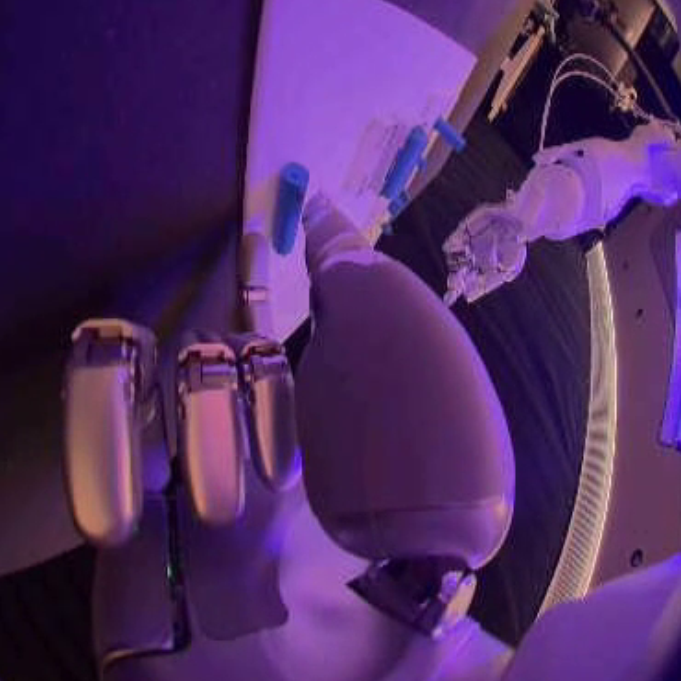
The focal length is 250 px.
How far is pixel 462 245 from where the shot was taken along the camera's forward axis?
387 mm

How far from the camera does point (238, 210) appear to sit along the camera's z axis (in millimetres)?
111

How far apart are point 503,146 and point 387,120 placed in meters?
1.671

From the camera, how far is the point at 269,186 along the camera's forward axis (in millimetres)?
116

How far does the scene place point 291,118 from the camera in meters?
0.093

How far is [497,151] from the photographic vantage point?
1201mm

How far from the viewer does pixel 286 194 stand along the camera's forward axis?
12.1cm

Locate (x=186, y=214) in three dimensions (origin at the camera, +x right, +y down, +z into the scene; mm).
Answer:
(-64, -42, 84)

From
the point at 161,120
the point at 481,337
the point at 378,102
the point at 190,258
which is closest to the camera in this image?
the point at 161,120

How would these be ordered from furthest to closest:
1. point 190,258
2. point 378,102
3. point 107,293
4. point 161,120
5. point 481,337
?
1. point 481,337
2. point 378,102
3. point 190,258
4. point 107,293
5. point 161,120

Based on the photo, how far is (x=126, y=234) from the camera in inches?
2.52

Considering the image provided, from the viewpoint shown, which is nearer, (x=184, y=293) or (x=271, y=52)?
(x=271, y=52)

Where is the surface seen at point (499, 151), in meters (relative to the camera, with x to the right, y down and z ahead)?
(1.035, -0.893, 1.201)

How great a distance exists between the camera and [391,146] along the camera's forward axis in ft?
0.587

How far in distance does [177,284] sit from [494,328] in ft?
4.067

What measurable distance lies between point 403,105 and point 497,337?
44.12 inches

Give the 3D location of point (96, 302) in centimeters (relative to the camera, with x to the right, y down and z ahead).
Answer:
(-9.7, -1.0, 6.7)

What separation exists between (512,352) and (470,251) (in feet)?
3.039

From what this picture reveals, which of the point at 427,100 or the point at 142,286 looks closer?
the point at 142,286

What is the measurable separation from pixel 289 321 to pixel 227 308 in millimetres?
188

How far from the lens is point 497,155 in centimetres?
120.3

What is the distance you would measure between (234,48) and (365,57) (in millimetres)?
81
